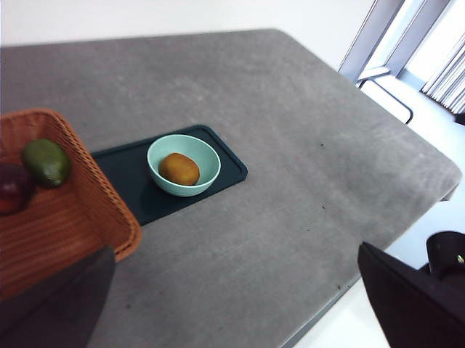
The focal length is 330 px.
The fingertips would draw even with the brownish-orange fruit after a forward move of 403 mm.
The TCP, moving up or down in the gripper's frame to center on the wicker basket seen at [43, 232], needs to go 156 mm down.
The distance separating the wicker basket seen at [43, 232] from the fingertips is 414 mm.
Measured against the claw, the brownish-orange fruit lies left.
